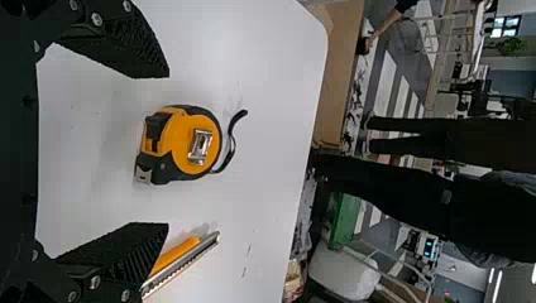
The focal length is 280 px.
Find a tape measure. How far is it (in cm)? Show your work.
Position in the image: (183, 135)
Endpoints: (187, 180), (194, 106)
Size in pixels = sqrt((194 - 187)^2 + (180 - 106)^2) = 74 px
Actual size ≈ 7.2 cm
Distance = focal length * actual size / size in pixels = 280 * 7.2 / 74 = 27.2 cm
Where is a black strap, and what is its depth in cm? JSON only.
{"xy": [243, 112], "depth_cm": 34.3}
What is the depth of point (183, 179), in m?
0.27
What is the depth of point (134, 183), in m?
0.27
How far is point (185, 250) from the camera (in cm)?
31.5
